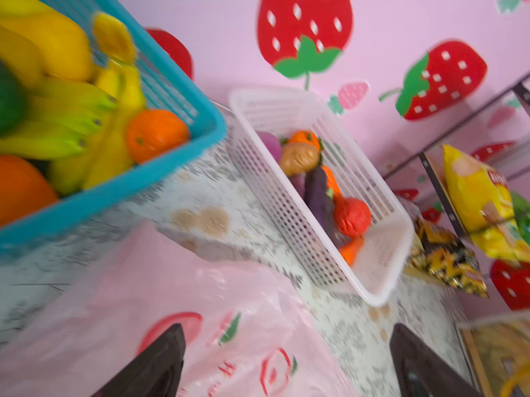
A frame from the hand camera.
Input: If the photo were rotated 90 degrees clockwise, would the orange fruit at x=157, y=131 appear below or above the yellow toy fruit at x=56, y=35?
Output: Below
Input: For an observer opposite the camera and looking at it, does the yellow toy fruit at x=56, y=35 appear to the right of the orange fruit at x=157, y=131?
Output: Yes
Input: If you crop this photo from the top edge downward, is the yellow toy fruit at x=56, y=35 the last of the two to be cut away, compared with the orange fruit at x=157, y=131?
Output: No
